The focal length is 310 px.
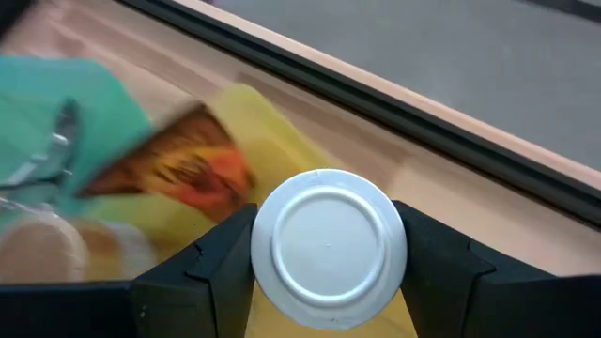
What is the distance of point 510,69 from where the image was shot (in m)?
0.254

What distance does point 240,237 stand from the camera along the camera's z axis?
0.260 ft

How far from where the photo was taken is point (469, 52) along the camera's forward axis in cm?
26.4

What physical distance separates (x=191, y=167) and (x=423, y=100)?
18.9cm

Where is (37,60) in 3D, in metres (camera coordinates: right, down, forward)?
(-0.281, -0.114, 0.325)

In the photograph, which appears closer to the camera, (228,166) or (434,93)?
(228,166)

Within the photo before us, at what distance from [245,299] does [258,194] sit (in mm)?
173

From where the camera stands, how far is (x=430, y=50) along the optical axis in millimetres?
270

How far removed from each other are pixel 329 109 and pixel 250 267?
7.93 inches

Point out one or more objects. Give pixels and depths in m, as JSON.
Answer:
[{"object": "orange packet", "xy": [188, 174], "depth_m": 0.189}]

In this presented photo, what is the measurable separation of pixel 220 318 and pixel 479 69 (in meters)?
0.282

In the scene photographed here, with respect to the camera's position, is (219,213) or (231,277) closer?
(231,277)

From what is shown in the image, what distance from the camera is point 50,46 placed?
345 mm

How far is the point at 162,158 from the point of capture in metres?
0.168

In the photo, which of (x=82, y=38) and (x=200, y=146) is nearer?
(x=200, y=146)

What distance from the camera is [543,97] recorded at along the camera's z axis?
0.242 metres

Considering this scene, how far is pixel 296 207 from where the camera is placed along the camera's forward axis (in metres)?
0.087

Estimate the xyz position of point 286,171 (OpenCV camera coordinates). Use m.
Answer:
(-0.011, 0.003, 0.259)
